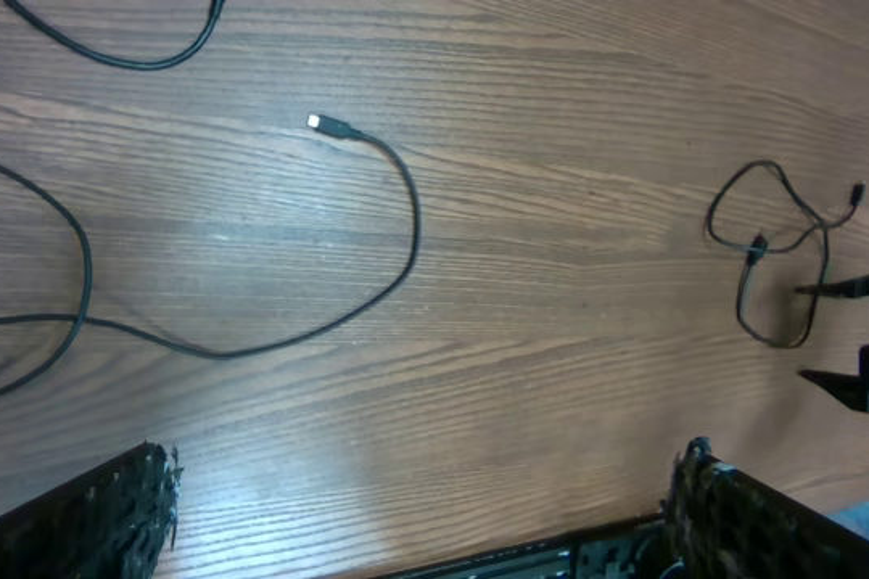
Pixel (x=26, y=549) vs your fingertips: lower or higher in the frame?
Lower.
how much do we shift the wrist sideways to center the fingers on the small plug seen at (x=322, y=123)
8.1 cm to the left.
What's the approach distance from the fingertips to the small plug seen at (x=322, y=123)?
33.9 cm.
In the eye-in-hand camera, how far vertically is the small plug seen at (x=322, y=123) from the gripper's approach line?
1.2 cm up.
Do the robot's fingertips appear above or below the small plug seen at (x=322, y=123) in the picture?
Below.
